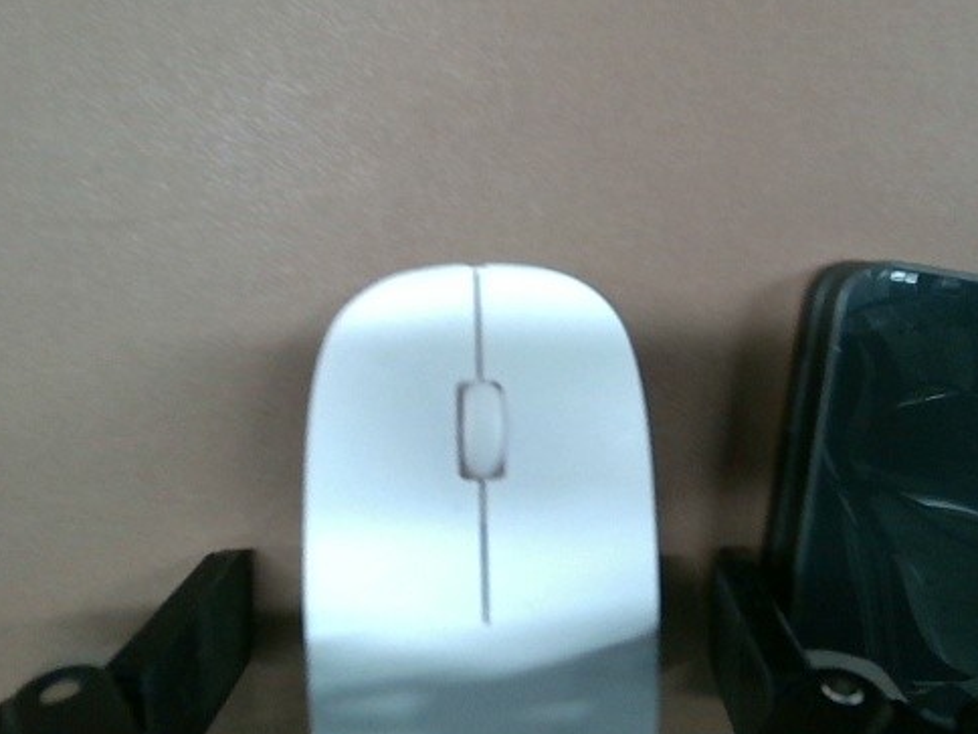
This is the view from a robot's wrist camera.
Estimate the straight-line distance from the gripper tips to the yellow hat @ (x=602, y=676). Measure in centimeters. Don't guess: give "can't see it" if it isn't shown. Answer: can't see it
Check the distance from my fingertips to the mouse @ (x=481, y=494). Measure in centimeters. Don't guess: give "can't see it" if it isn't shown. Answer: 4.7cm
